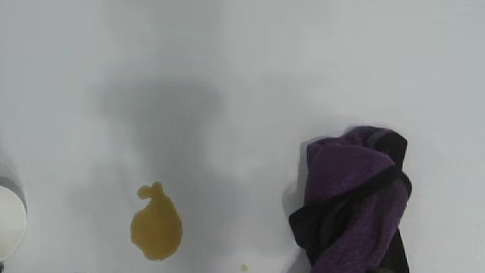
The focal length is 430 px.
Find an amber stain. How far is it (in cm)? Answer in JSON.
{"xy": [157, 224], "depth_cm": 32.2}
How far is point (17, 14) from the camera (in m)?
0.38
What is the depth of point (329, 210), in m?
0.25
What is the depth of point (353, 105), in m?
0.28
